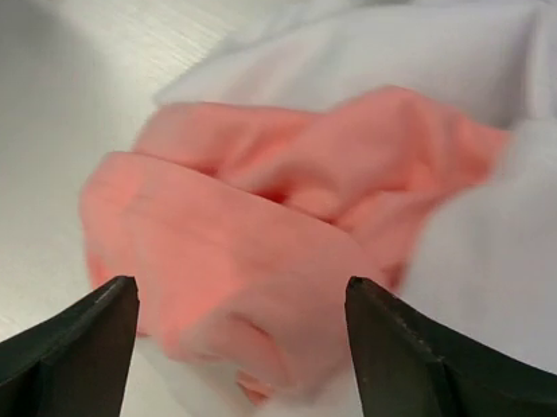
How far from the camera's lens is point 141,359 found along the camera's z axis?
350mm

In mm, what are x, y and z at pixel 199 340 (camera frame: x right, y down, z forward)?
(-27, 45, 177)

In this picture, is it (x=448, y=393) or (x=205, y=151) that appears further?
(x=205, y=151)

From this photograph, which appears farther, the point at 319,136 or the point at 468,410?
the point at 319,136

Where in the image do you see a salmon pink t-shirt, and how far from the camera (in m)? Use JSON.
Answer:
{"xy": [269, 232], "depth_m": 0.178}

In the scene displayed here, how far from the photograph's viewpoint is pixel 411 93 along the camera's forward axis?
0.185 m

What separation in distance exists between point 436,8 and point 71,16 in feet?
0.914

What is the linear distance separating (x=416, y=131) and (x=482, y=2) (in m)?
0.083

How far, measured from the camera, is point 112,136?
0.371m

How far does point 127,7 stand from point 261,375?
0.308 meters

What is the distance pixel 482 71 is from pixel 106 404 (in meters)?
0.176

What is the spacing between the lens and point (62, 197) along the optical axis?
36.7 centimetres

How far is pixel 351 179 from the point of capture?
177 mm

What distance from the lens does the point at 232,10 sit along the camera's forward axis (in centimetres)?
37.9

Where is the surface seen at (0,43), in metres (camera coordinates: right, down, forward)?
(-0.210, -0.125, 0.384)

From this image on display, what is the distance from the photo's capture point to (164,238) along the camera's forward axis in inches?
7.63

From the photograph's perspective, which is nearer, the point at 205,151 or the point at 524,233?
the point at 524,233

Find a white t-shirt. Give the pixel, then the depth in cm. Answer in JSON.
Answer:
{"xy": [540, 256], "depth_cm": 16.2}

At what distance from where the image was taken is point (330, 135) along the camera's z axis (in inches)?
7.13
